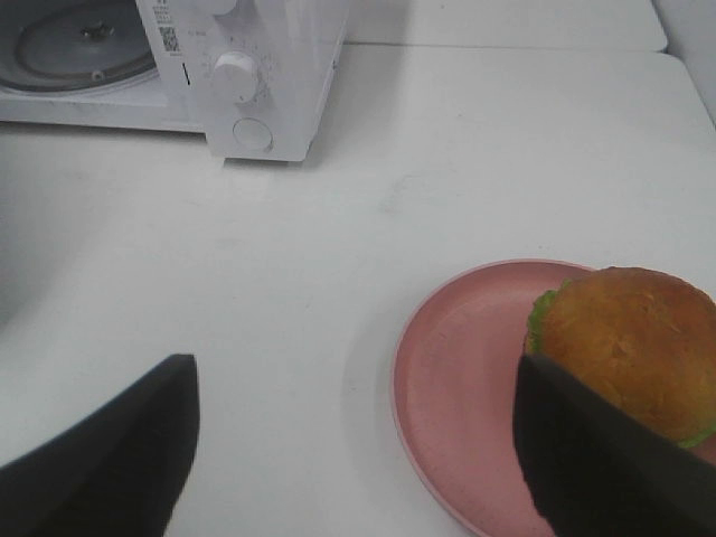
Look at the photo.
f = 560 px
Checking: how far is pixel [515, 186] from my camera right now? approximately 20.4in
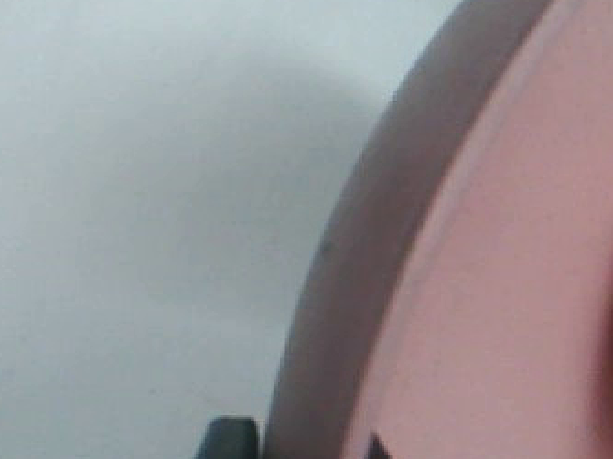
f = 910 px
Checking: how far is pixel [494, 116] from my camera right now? approximately 3.6in
